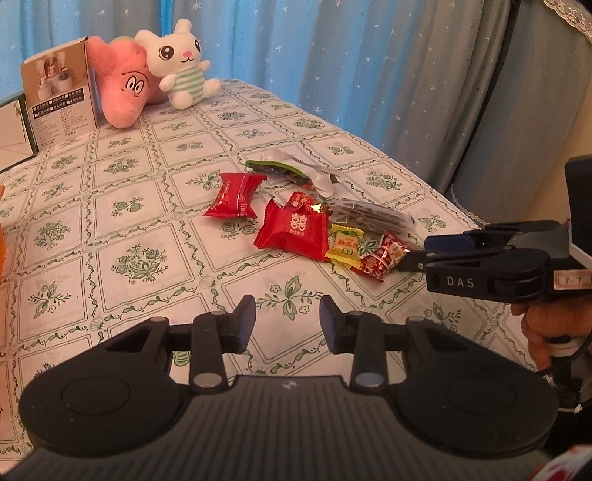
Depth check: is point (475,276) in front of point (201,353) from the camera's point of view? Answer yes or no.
no
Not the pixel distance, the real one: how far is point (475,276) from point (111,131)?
Best guess: 54.4 centimeters.
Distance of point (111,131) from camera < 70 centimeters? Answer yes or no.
yes
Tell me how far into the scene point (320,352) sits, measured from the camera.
18.3 centimeters.
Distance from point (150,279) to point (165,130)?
Around 29.5 centimeters, point to point.
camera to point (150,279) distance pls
Roughly 21.0 centimeters from the viewpoint.
